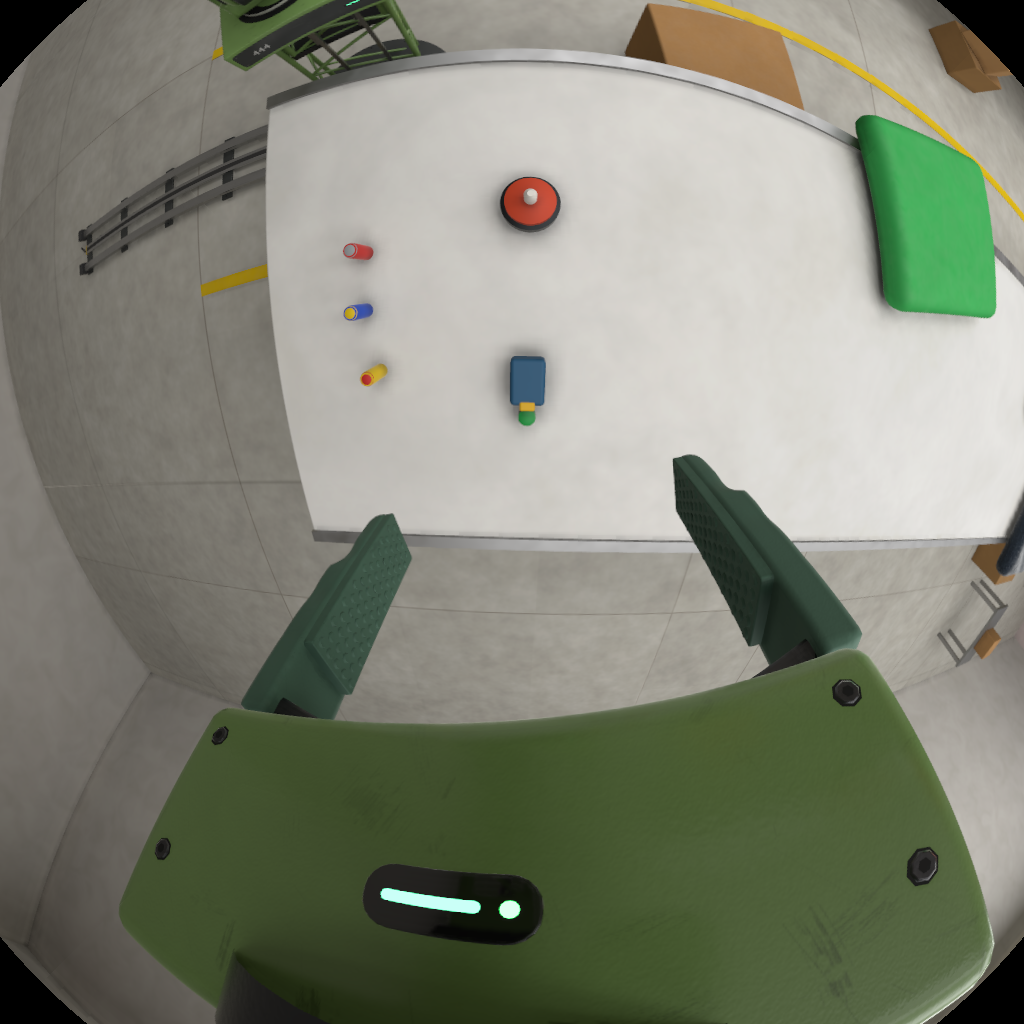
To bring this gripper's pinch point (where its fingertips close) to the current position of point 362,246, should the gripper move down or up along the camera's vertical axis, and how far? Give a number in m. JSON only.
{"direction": "up", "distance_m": 0.449}

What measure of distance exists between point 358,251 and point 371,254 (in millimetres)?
62

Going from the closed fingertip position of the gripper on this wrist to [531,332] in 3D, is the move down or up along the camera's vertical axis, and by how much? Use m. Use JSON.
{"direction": "up", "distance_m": 0.319}

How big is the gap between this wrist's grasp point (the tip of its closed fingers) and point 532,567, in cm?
188.7

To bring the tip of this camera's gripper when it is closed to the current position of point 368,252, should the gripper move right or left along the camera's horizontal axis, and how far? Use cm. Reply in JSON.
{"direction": "left", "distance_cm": 25.8}

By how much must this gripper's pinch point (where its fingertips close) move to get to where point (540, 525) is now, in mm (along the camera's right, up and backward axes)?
(55, -29, -730)

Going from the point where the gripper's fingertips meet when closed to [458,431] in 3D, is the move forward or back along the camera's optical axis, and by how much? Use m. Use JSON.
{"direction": "forward", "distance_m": 0.623}

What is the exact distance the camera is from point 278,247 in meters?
0.568

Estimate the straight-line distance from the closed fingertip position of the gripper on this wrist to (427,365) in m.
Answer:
0.641

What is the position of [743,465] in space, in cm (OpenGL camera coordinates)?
(50.8, 10.2, -77.6)

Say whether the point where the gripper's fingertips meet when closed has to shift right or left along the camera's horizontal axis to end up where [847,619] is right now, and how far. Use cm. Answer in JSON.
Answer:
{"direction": "right", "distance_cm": 5.4}

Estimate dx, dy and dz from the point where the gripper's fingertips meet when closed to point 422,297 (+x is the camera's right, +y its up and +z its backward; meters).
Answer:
(-0.168, 0.383, -0.489)

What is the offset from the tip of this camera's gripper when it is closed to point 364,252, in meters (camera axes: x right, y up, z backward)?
(-0.259, 0.442, -0.407)

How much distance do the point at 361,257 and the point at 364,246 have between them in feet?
0.070

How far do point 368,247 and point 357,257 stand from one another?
44mm

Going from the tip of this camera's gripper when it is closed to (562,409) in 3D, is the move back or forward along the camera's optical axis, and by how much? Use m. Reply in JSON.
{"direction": "forward", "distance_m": 0.592}

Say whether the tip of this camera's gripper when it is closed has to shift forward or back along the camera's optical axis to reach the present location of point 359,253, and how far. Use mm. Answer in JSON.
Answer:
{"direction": "forward", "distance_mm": 391}

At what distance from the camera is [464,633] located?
2.295 metres

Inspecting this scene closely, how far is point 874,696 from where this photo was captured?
3.0cm

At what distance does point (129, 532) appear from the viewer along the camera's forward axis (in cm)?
207.1
